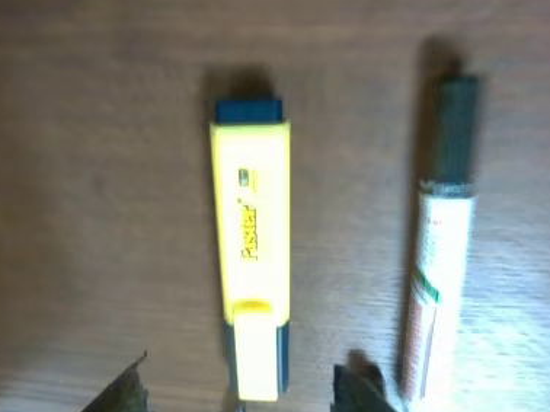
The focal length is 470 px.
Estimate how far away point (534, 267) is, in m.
0.18
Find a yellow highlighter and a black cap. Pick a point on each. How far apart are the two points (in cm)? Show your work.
Yellow highlighter: at (250, 128), depth ~ 15.2 cm
Black cap: at (457, 99), depth ~ 14.5 cm
Offset across the image ~ 6.4 cm
Depth offset = 15.2 - 14.5 = 0.7 cm
Total distance = sqrt(offset across the image**2 + depth offset**2) = sqrt(6.4**2 + 0.7**2) = 6.4 cm
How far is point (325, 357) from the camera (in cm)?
20.0
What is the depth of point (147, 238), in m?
0.19
